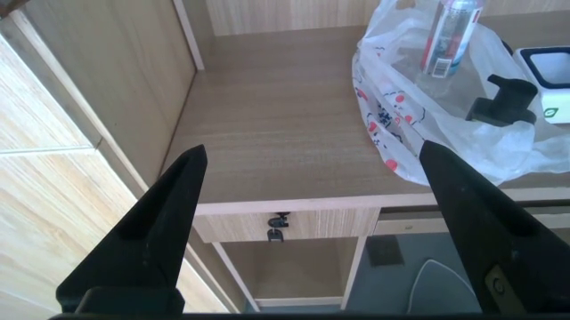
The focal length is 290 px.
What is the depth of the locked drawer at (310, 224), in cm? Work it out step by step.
Real size: about 27.8 cm
Edges: (196, 229), (375, 222)
Size in the image = sqrt((375 - 196)^2 + (229 - 222)^2) = 179 px
Distance = focal length * real size / size in the image = 290 * 27.8 / 179 = 45.0 cm
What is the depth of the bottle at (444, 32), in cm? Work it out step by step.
Real size: about 5.3 cm
Edges: (432, 28), (468, 42)
Size in the image = sqrt((468 - 432)^2 + (42 - 28)^2) = 39 px
Distance = focal length * real size / size in the image = 290 * 5.3 / 39 = 39.4 cm
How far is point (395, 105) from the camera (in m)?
0.378
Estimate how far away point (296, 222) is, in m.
0.436
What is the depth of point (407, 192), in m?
0.369
